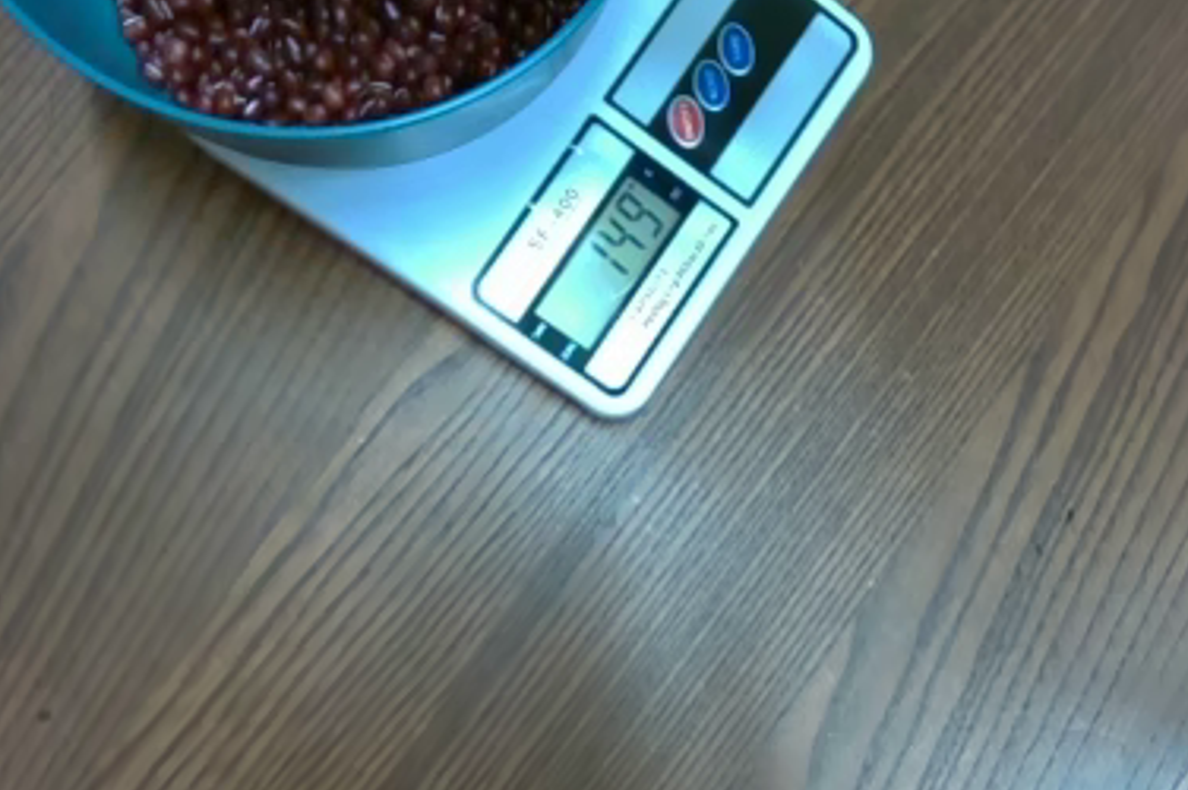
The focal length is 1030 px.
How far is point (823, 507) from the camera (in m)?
0.33
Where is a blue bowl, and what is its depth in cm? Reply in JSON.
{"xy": [55, 14], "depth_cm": 24.0}
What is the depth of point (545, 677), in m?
0.32
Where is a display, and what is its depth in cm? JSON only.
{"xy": [630, 232], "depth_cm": 31.3}
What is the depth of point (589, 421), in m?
0.33
